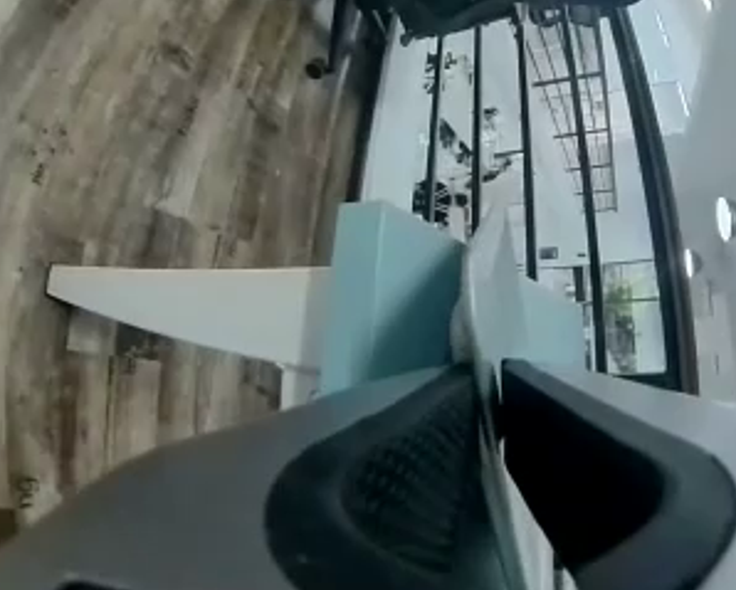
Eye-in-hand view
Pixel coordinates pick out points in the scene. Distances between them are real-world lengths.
The straight-line distance between the spot at <233, 11> and the spot at <724, 225> is 4345 millimeters.
Seen from the camera, the spot at <418, 8> lies at a depth of 726 millimeters.
From the lens, the spot at <169, 191> is about 777 millimeters away.
Of the two, the spot at <722, 332> and the spot at <724, 225>, the one nearest the camera is the spot at <724, 225>.
